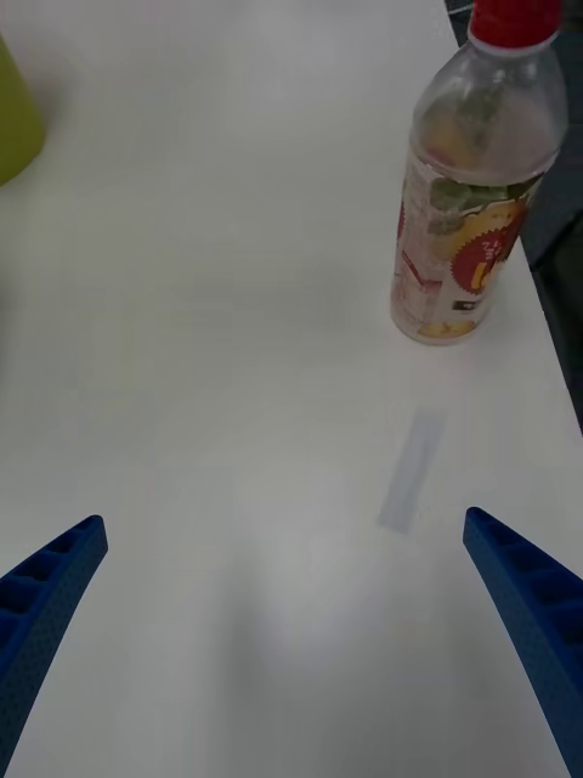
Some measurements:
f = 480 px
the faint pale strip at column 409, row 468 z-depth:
30.5 cm.
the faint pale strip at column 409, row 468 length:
8.3 cm.
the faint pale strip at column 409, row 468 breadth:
1.9 cm.
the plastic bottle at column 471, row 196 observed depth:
21.7 cm.
